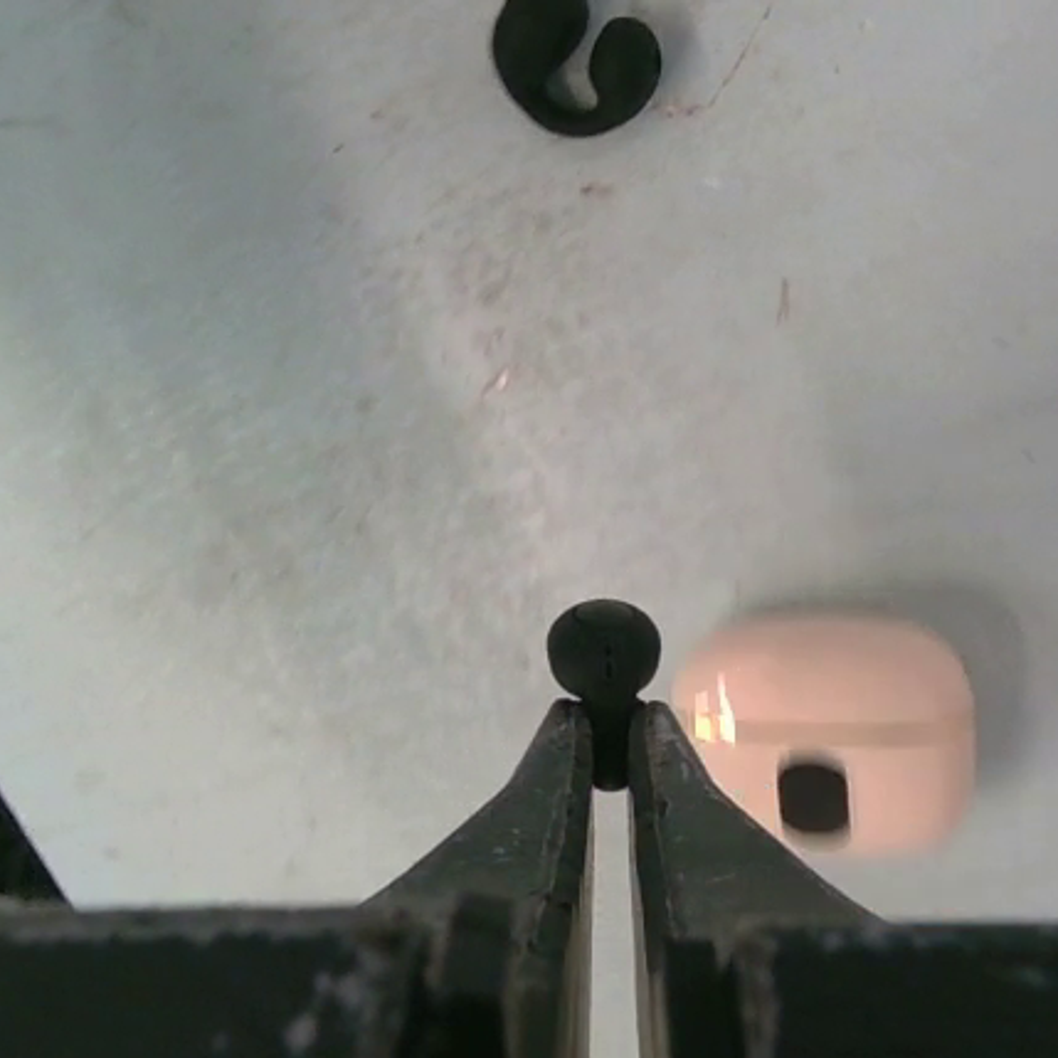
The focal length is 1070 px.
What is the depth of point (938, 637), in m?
0.185
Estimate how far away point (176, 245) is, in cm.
20.9
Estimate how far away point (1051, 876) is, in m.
0.206
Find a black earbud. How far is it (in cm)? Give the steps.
Pixel: (531, 67)
Endpoints: (496, 69), (662, 69)
Apparent size = 662 - 496 = 166 px
Actual size ≈ 2.6 cm
Depth = focal length * actual size / apparent size = 1070 * 2.6 / 166 = 16.8 cm
